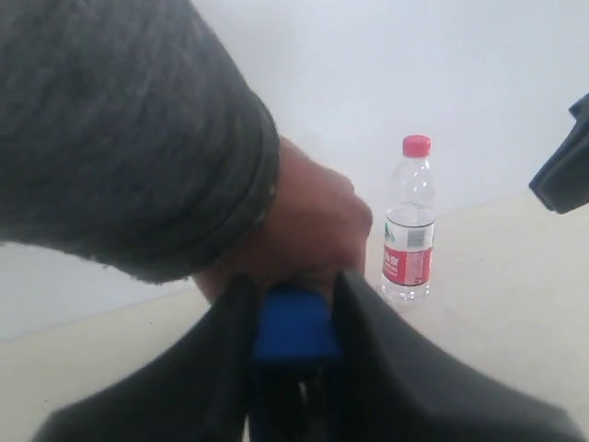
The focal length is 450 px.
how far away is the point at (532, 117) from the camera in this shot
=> That's 858 millimeters.
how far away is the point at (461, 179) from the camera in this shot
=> That's 850 millimeters.
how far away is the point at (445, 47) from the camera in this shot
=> That's 708 millimeters.
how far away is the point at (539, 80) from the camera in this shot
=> That's 824 millimeters.
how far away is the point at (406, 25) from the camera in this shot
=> That's 663 millimeters.
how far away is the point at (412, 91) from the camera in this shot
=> That's 718 millimeters.
